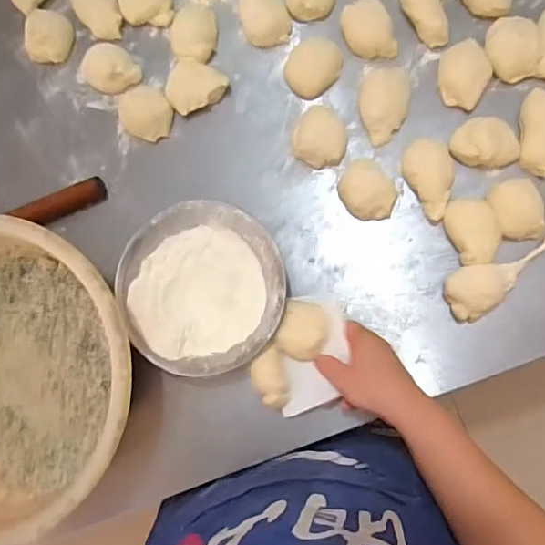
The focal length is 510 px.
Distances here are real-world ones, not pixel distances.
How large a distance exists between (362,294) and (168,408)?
0.878ft

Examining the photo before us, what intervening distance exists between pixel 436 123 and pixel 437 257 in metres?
0.156

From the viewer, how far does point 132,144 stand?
64.6cm

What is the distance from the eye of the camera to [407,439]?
1.476 feet

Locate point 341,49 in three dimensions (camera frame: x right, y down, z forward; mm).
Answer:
(82, -262, 605)

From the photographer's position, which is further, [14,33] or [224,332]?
[14,33]

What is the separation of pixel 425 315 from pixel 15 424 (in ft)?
1.660

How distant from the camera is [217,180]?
24.87 inches

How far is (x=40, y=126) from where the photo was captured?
2.200 ft

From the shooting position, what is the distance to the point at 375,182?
57.2 centimetres

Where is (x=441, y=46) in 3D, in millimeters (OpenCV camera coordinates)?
(194, -260, 584)

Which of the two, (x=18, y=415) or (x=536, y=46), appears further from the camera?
(x=18, y=415)

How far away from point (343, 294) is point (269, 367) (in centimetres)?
11.9

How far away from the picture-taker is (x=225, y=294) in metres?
0.593

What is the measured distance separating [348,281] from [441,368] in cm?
14.3

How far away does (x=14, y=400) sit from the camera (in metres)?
0.637

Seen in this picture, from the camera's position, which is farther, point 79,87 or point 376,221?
point 79,87

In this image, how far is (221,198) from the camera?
62.6 cm

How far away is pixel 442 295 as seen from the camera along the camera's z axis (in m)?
0.567

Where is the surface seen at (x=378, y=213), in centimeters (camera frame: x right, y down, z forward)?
(12.1, -6.7, 57.4)

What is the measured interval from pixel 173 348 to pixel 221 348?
54mm
